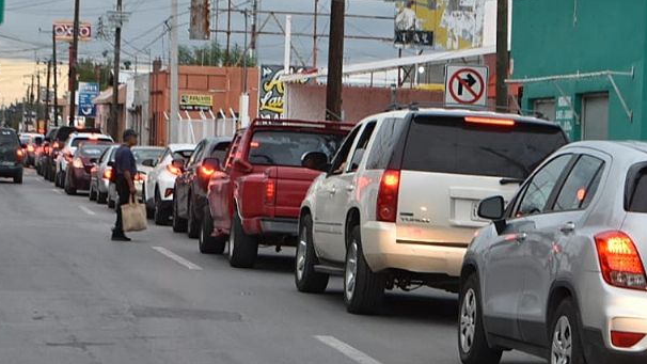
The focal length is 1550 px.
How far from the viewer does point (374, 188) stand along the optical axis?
47.0ft

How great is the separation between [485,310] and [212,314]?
3.98m

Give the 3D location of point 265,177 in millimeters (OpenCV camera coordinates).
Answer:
(-726, -53, 19372)

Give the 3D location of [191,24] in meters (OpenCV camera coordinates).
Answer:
(-4.78, -5.73, 56.39)

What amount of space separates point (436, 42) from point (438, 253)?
43.1 m

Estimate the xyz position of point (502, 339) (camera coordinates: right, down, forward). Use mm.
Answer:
(1258, 1112, 10887)

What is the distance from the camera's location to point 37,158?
6655 centimetres

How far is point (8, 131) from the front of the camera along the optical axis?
4943cm

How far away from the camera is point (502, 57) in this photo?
27.3 metres

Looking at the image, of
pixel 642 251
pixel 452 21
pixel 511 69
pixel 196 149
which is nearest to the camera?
pixel 642 251

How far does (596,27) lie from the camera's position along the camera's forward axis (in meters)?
28.3

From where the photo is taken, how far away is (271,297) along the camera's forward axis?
16495 mm

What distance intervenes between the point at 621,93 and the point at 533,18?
582cm

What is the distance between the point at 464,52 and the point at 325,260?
22290mm

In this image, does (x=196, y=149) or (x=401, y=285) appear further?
(x=196, y=149)

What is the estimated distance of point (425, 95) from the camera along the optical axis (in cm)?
5081

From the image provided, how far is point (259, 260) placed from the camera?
2199 cm

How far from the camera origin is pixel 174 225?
27590 millimetres

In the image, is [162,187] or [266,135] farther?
[162,187]

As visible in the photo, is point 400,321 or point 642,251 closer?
point 642,251

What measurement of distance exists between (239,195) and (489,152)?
607cm

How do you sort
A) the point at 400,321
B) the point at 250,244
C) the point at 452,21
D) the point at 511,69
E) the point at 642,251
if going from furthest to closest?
the point at 452,21 → the point at 511,69 → the point at 250,244 → the point at 400,321 → the point at 642,251

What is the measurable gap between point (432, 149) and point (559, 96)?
16652 millimetres
